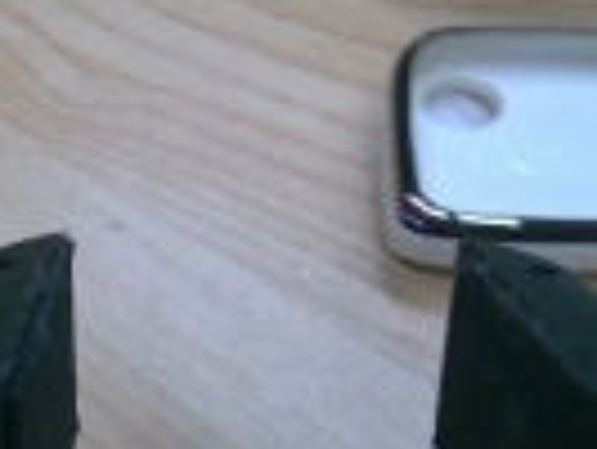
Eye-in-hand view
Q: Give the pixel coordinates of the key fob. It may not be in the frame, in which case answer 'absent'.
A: (590, 150)
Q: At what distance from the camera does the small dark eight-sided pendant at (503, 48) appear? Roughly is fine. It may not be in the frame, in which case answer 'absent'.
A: absent
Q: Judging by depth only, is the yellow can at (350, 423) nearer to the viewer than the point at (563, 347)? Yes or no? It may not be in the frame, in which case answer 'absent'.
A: absent
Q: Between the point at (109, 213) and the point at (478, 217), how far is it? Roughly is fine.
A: Straight line: 6 centimeters.
